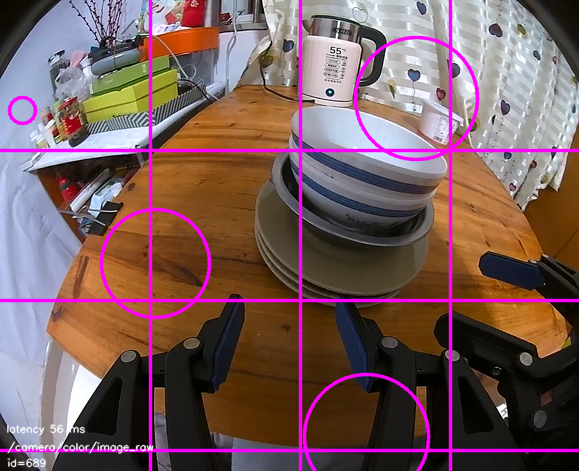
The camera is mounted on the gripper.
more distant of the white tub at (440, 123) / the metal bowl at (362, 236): The white tub.
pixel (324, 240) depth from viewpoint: 15 cm.
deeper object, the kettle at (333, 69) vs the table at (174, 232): The kettle.
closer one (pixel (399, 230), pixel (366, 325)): Pixel (366, 325).
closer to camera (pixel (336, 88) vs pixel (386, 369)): Pixel (386, 369).
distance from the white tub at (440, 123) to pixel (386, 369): 55 cm.
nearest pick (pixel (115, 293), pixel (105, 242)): Pixel (115, 293).
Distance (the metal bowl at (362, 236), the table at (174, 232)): 17 cm.
